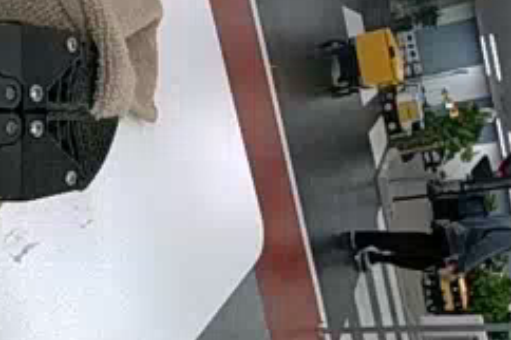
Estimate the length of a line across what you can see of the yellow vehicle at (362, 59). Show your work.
Actual size ≈ 52.4 cm
Edges: (357, 37), (368, 86)
Size in the image = sqrt((368 - 357)^2 + (86 - 37)^2) = 50 px
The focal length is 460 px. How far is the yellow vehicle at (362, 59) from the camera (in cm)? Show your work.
Depth = focal length * actual size / size in the image = 460 * 52.4 / 50 = 482.1 cm
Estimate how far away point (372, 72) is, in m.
4.678
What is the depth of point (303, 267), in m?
3.059
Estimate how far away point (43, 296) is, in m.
0.264
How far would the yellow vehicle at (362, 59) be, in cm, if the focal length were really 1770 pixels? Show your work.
Depth = focal length * actual size / size in the image = 1770 * 52.4 / 50 = 1855.0 cm
